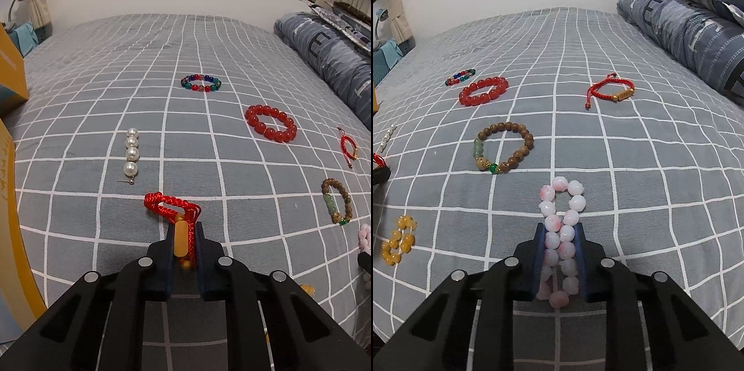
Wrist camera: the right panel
How far off is the spot at (640, 165) from whoever took this picture?
[A] 4 inches
[B] 3 inches
[C] 6 inches
Answer: C
The spot at (431, 113) nearer to the lens than the spot at (574, 185)?
[A] Yes
[B] No
Answer: B
Does the spot at (426, 186) or the spot at (691, 243) sit farther from the camera?
[A] the spot at (426, 186)
[B] the spot at (691, 243)
Answer: A
Distance of the spot at (649, 244) from the lens?
[A] 2 inches
[B] 4 inches
Answer: B
Looking at this photo, what's the depth of the spot at (695, 204)?
[A] 3 inches
[B] 5 inches
Answer: B
